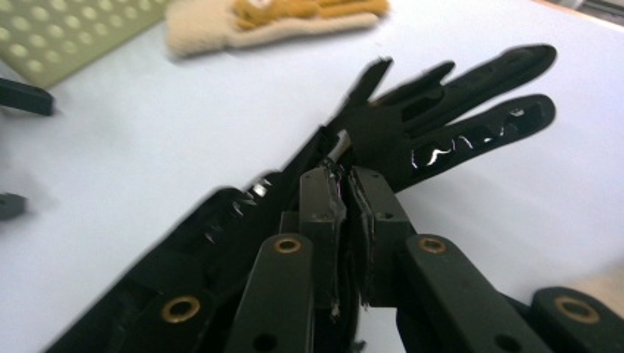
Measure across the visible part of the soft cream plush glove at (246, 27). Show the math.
Physical size ≈ 17.4 cm
Opposite edges: (168, 27), (368, 27)
Size in the image = 368 - 168 = 200 px
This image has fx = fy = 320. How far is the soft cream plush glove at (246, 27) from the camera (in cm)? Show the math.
Depth = focal length * physical size / size in the image = 320 * 17.4 / 200 = 27.8 cm
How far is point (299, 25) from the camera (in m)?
0.27
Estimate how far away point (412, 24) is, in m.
0.29
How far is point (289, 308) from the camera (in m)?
0.05
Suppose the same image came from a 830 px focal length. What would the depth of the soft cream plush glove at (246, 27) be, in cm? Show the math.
Depth = focal length * physical size / size in the image = 830 * 17.4 / 200 = 72.2 cm
